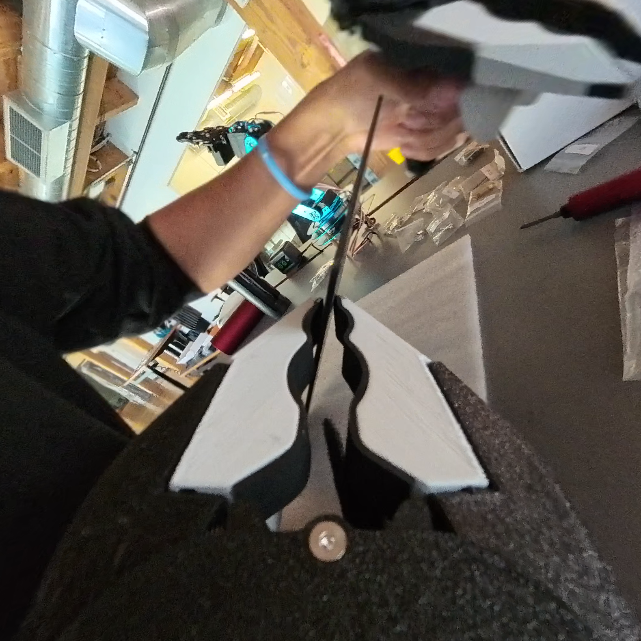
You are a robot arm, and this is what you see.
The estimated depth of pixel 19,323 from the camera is 27 centimetres.
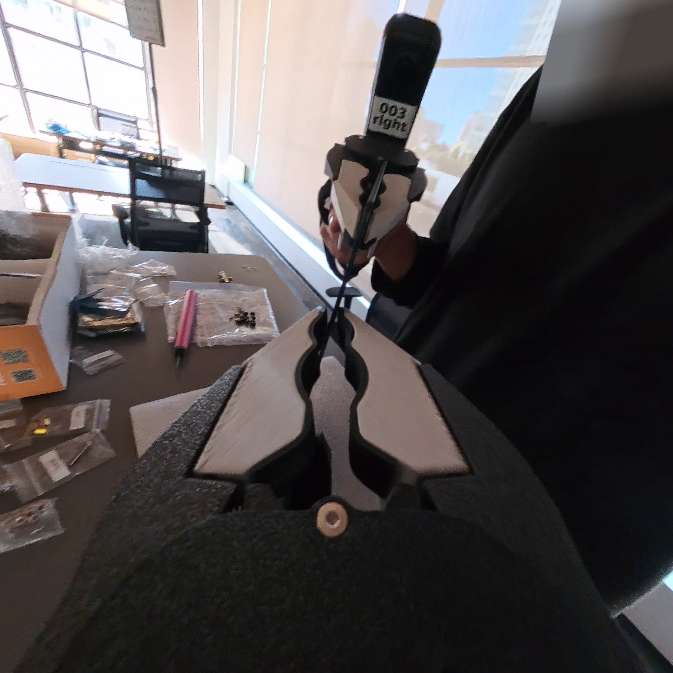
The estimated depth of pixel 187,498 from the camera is 6 centimetres.
